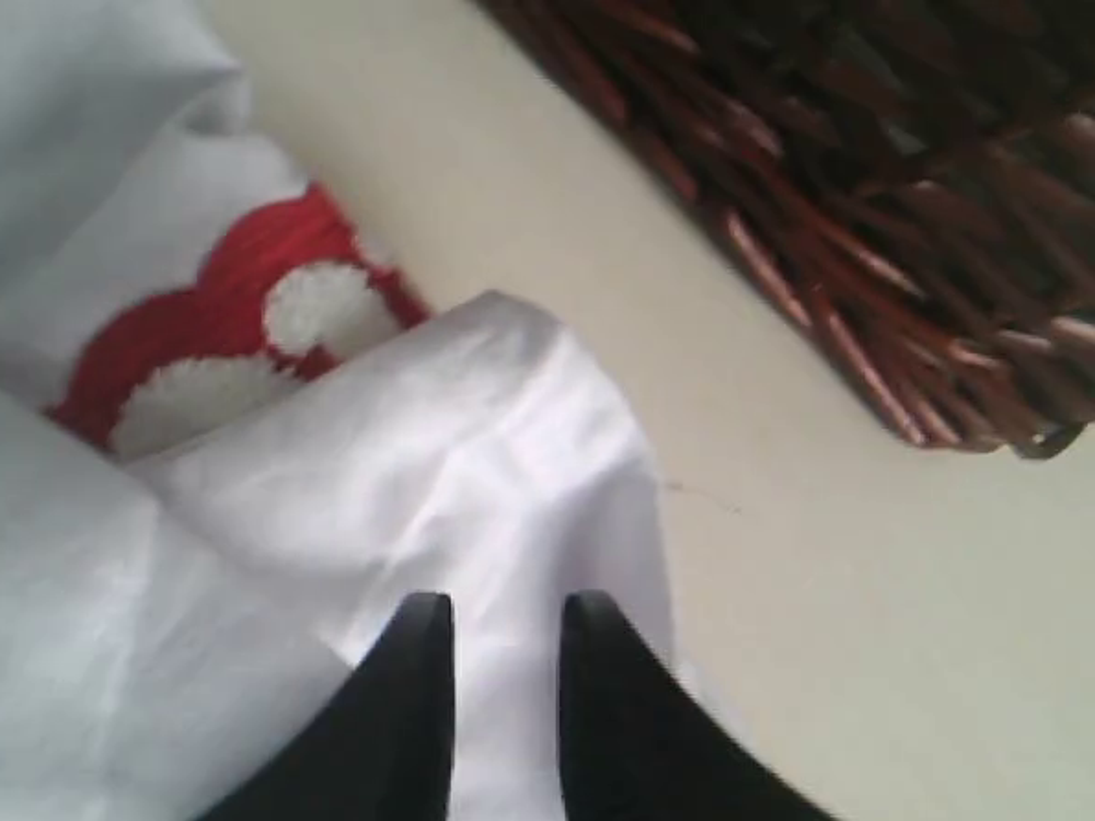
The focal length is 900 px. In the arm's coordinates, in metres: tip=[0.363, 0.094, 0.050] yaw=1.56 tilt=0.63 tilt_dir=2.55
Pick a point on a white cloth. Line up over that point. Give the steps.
White cloth: pixel (466, 461)
Going straight down, the gripper lands at: (374, 619)
Gap right in the picture ≈ 0.007 m
Gap up in the picture ≈ 0.030 m
Picture right, in the arm's axes = (cos(yaw), sin(yaw)) = (cos(1.56), sin(1.56)) = (0.011, 1.000)
Picture up, in the arm's axes = (-sin(yaw), cos(yaw)) = (-1.000, 0.011)
Move = gap right * picture right + gap up * picture up = 0.007 * (0.011, 1.000) + 0.030 * (-1.000, 0.011) = (-0.030, 0.007) m
Goal = tip + move = (0.363, 0.094) + (-0.030, 0.007) = (0.333, 0.101) m
Distance to move = sqrt((-0.030)^2 + 0.007^2) = 0.031 m
Already lined up (within 0.02 m)? 0.031 >= 0.02, so no
